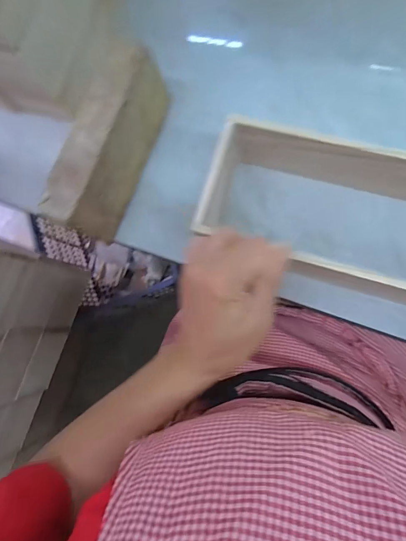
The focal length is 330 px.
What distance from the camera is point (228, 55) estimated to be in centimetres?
43.9

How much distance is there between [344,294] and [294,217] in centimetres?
10.8

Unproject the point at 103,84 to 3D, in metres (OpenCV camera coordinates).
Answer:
(-0.103, -0.193, 0.346)

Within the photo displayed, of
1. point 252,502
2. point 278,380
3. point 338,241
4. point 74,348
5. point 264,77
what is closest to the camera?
point 252,502

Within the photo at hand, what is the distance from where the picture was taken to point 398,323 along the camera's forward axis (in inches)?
14.92

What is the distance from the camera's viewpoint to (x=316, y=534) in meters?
0.163

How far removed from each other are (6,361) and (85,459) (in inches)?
13.57

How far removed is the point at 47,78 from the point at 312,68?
32.1 centimetres

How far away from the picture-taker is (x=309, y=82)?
42.4 cm

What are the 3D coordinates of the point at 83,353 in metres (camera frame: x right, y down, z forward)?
(-0.413, 0.285, 1.148)

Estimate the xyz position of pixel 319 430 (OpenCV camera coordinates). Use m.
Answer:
(0.073, 0.099, 0.207)

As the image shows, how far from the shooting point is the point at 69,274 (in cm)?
60.5

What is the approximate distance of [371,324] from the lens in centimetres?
38.6

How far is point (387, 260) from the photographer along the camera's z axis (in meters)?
0.382

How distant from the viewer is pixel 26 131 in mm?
496

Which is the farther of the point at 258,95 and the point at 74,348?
the point at 74,348

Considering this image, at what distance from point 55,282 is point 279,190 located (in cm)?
40.3

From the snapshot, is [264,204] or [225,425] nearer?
[225,425]

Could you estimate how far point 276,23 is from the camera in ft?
1.411

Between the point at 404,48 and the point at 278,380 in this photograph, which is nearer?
the point at 278,380

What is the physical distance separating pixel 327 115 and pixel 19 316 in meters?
0.523

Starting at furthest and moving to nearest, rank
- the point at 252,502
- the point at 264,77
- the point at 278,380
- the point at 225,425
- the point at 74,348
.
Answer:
the point at 74,348
the point at 264,77
the point at 278,380
the point at 225,425
the point at 252,502

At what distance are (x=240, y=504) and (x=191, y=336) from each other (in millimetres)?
114
